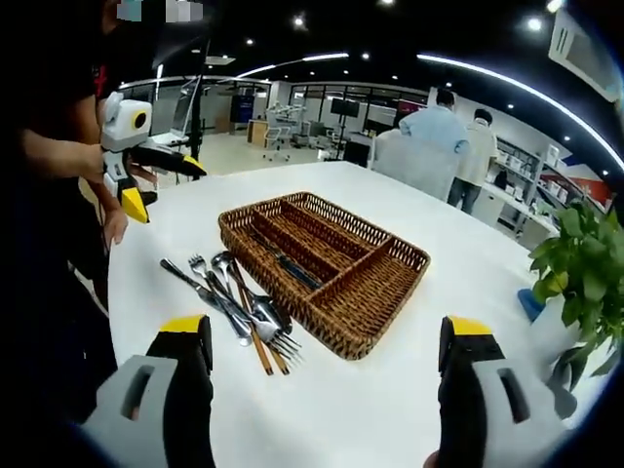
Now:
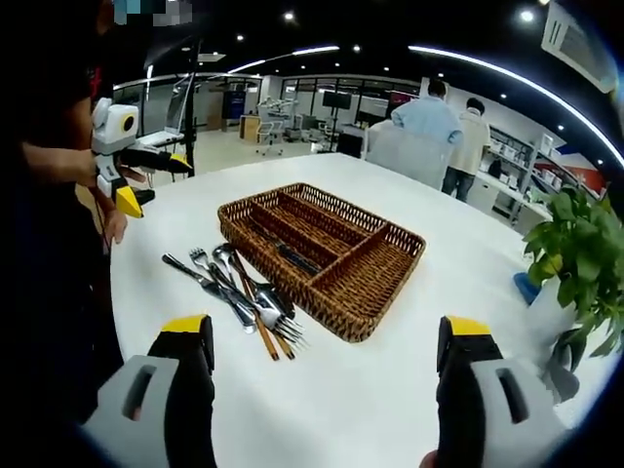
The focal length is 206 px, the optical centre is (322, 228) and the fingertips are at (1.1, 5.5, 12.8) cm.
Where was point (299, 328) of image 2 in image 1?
[295, 343]
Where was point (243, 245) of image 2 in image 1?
[242, 254]
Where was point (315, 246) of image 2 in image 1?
[316, 259]
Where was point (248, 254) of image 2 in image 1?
[247, 264]
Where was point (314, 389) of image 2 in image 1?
[309, 406]
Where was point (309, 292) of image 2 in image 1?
[307, 308]
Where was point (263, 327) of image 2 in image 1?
[259, 340]
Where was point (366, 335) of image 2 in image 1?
[364, 354]
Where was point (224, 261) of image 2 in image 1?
[223, 270]
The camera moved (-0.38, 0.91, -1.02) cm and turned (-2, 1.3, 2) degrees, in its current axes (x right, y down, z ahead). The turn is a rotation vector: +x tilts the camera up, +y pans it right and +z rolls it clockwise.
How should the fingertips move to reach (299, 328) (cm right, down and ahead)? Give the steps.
Same point in image 1: (295, 343)
Lens distortion: too large to triangulate
Estimated depth ≈ 25.3 cm
Right of the camera ≈ -3.0 cm
Down from the camera ≈ 13.4 cm
From the fingertips = (right, down, depth) - fingertips = (-3.0, 13.4, 25.3) - (1.1, 5.5, 12.8) = (-4.1, 7.9, 12.5) cm
Between the fingers? no
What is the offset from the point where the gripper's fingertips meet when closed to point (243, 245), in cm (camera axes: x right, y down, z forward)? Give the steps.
Same point in image 1: (242, 254)
Lens distortion: small
With the camera's turn undone = (242, 254) rotated by (2, -1.3, -2) degrees = (238, 250)
Disparity in x = 238 - 243 = -5 px, too small to triangulate
Estimated depth ≈ 33.6 cm
Right of the camera ≈ -13.6 cm
Down from the camera ≈ 2.9 cm
From the fingertips = (right, down, depth) - fingertips = (-13.6, 2.9, 33.6) - (1.1, 5.5, 12.8) = (-14.7, -2.6, 20.8) cm
Between the fingers? no
